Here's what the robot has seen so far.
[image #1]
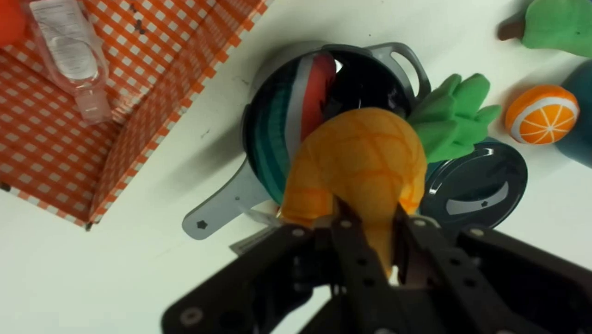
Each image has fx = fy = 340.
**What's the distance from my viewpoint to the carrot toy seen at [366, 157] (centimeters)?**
approximately 15.3 centimetres

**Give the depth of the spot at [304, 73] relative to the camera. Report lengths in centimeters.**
approximately 20.8 centimetres

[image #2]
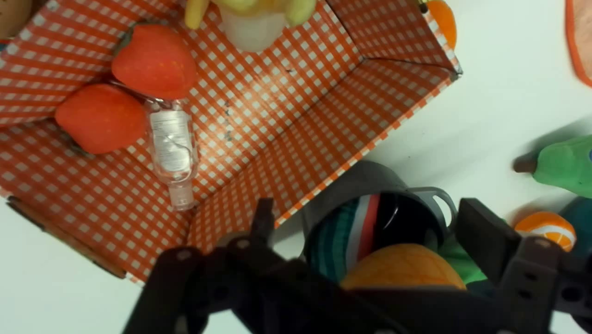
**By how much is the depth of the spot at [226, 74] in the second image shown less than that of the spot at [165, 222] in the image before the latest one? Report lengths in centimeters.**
4.6 centimetres

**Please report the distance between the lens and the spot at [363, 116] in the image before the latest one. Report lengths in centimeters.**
approximately 16.9 centimetres

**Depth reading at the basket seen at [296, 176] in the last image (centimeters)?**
approximately 25.3 centimetres

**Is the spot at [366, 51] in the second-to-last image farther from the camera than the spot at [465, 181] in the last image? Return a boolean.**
false

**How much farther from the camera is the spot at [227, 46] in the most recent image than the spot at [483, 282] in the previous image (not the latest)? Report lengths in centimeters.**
18.4 centimetres

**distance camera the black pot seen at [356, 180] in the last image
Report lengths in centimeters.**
approximately 28.1 centimetres

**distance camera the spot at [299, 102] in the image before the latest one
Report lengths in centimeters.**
approximately 20.5 centimetres

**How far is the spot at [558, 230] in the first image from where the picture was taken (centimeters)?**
approximately 43.8 centimetres

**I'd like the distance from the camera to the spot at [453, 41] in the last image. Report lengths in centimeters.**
approximately 26.6 centimetres

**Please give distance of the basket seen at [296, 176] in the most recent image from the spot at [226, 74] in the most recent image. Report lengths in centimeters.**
approximately 10.6 centimetres

